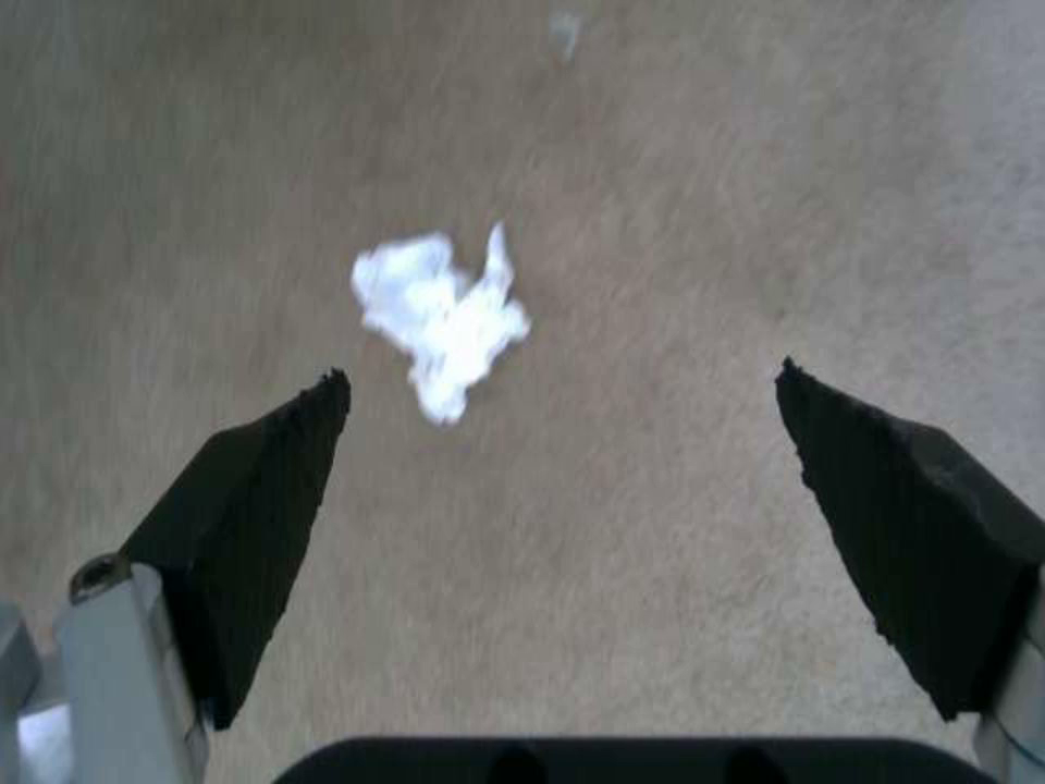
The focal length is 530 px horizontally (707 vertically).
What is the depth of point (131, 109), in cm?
28.5
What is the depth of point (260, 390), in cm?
29.4
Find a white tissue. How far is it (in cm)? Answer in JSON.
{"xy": [452, 322], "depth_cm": 29.6}
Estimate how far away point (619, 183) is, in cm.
32.9
